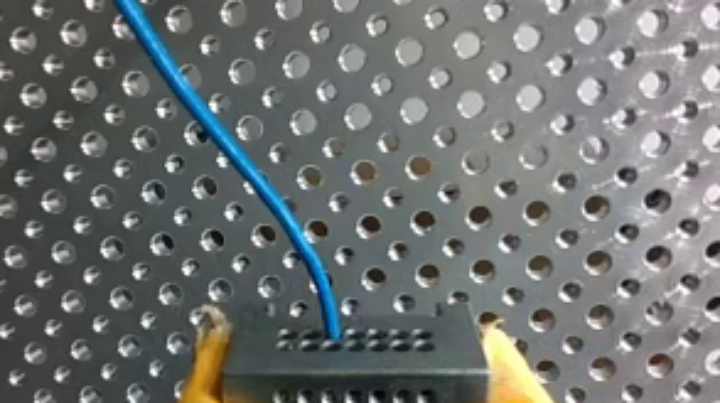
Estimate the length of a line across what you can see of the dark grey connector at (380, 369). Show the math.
Real size ~ 4.4 cm
Edges: (224, 369), (485, 369)
Apparent size = 485 - 224 = 261 px
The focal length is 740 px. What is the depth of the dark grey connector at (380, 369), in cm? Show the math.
Depth = focal length * real size / apparent size = 740 * 4.4 / 261 = 12.5 cm
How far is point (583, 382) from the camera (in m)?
0.276
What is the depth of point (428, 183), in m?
0.267
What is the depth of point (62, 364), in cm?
30.2
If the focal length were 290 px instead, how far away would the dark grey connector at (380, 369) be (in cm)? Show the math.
Depth = focal length * real size / apparent size = 290 * 4.4 / 261 = 4.9 cm
